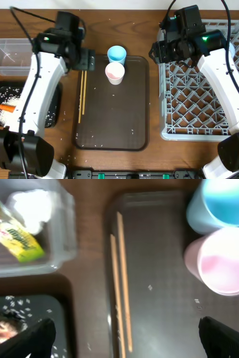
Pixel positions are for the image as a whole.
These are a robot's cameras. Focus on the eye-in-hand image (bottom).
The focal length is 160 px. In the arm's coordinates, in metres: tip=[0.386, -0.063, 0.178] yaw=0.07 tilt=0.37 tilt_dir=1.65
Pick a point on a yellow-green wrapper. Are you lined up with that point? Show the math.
Yellow-green wrapper: pixel (9, 226)
Spot straight below the gripper: (127, 279)
Error right in the picture ≈ -0.171 m
Error up in the picture ≈ 0.082 m
Picture right, in the arm's axes = (cos(yaw), sin(yaw)) = (cos(0.07), sin(0.07)) = (0.998, 0.070)
Picture up, in the arm's axes = (-sin(yaw), cos(yaw)) = (-0.070, 0.998)
Move = error right × picture right + error up × picture up = -0.171 × (0.998, 0.070) + 0.082 × (-0.070, 0.998) = (-0.176, 0.070) m
Target = tip + move = (0.386, -0.063) + (-0.176, 0.070) = (0.210, 0.007) m
Length of the move = √((-0.176)² + 0.070²) = 0.189 m
Lined up (within 0.02 m)? 0.189 ≥ 0.02, so no
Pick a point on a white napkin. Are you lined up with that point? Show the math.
White napkin: pixel (32, 206)
Spot straight below the gripper: (127, 279)
Error right in the picture ≈ -0.147 m
Error up in the picture ≈ 0.117 m
Picture right, in the arm's axes = (cos(yaw), sin(yaw)) = (cos(0.07), sin(0.07)) = (0.998, 0.070)
Picture up, in the arm's axes = (-sin(yaw), cos(yaw)) = (-0.070, 0.998)
Move = error right × picture right + error up × picture up = -0.147 × (0.998, 0.070) + 0.117 × (-0.070, 0.998) = (-0.155, 0.106) m
Target = tip + move = (0.386, -0.063) + (-0.155, 0.106) = (0.231, 0.043) m
Length of the move = √((-0.155)² + 0.106²) = 0.188 m
Lined up (within 0.02 m)? 0.188 ≥ 0.02, so no
